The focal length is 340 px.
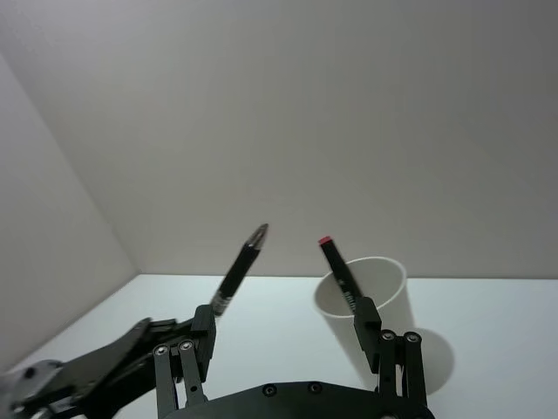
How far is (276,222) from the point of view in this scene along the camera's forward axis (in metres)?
0.556

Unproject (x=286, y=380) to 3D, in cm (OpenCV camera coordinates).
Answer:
(1.2, 20.4, 41.0)

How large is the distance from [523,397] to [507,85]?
26.8 cm

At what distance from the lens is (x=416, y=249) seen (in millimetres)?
445

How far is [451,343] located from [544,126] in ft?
0.742

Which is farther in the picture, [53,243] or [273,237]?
[53,243]

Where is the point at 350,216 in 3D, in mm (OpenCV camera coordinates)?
(102, 10, 475)

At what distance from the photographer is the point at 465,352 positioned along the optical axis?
33.6cm

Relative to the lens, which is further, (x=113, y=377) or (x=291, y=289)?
(x=291, y=289)

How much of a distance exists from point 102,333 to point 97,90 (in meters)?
0.490

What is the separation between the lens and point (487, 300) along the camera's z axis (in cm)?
37.6

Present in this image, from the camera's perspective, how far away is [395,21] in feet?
1.064

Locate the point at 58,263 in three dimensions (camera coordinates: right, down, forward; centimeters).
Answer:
(-47.3, 11.6, 74.0)

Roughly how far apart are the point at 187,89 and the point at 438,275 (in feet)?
1.435

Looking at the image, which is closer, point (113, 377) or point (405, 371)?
point (405, 371)

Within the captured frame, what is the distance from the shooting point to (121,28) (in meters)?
0.512

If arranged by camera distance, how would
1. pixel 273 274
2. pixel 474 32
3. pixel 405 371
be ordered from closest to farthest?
pixel 405 371
pixel 474 32
pixel 273 274

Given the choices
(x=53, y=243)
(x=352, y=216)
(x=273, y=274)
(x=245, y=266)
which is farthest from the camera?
(x=53, y=243)

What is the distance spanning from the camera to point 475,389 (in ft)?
0.998

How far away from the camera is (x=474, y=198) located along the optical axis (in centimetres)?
37.0

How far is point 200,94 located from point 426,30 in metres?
0.313

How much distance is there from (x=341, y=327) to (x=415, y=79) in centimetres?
25.0

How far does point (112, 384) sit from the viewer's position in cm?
22.8
